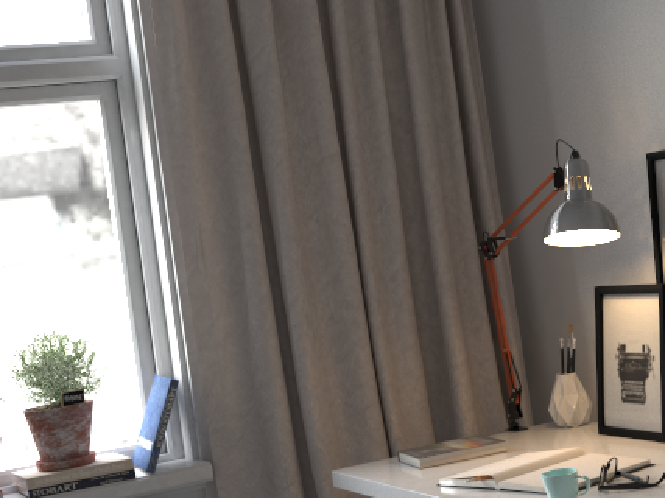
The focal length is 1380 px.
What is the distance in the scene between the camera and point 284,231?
10.7 ft

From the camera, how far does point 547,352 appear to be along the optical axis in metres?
3.52

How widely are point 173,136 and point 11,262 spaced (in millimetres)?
483

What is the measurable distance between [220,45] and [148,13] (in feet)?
0.66

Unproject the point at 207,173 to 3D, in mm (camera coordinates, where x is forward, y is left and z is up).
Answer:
(3279, 290, 178)

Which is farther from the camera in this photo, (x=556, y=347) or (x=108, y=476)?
(x=556, y=347)

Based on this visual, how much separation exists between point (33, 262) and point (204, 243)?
41cm

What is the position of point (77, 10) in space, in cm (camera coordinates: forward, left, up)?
(339, 61, 58)

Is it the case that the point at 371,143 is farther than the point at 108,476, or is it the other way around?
the point at 371,143

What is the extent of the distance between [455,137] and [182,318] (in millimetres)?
820

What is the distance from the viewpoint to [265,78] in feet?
10.7

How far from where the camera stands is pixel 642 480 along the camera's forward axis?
250cm

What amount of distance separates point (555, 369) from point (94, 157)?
1.26 metres

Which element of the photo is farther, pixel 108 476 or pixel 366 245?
pixel 366 245

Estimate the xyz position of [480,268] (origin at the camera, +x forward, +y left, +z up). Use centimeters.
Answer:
(350, -38, -5)

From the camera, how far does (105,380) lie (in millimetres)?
3380

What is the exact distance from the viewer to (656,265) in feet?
9.59

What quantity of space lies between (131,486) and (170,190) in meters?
0.69

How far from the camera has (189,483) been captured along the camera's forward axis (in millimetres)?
3230

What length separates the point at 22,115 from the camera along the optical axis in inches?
131

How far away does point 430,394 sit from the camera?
3495mm
